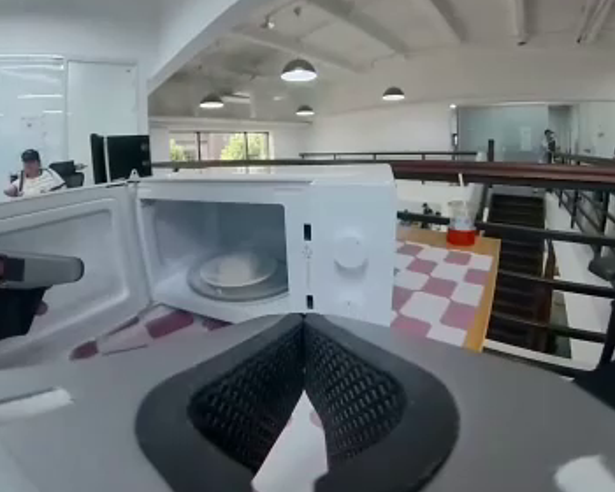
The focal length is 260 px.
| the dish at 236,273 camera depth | 0.52 m |
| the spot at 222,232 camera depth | 0.70 m |
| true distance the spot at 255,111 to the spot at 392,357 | 6.11 m |
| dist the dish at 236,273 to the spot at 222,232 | 0.22 m |
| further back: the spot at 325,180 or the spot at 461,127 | the spot at 461,127 |
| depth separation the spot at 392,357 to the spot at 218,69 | 4.13 m |
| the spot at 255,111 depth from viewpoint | 5.29 m |
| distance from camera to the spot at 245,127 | 5.21 m |
